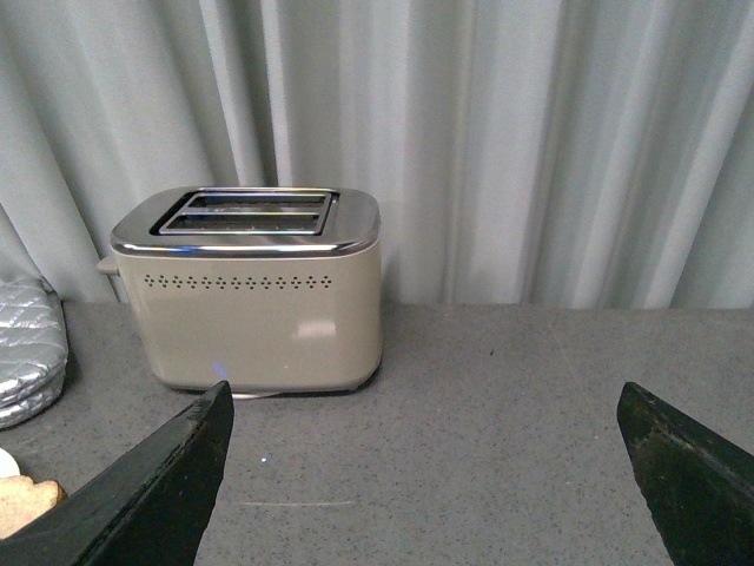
1. From the camera's view, is it false that the toaster is to the left of the gripper?
A) yes
B) no
B
2. For someone standing behind the camera and looking the same way, is the toaster to their right or left?
A) left
B) right
A
